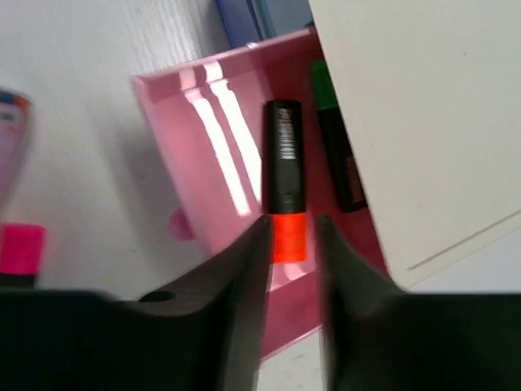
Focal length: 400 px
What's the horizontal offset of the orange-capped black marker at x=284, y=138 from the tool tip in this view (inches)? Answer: left: 0.4
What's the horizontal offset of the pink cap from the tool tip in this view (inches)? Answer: left: 7.7
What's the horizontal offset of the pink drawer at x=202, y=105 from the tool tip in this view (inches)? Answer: left: 2.4
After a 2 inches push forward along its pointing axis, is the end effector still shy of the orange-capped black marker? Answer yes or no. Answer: yes
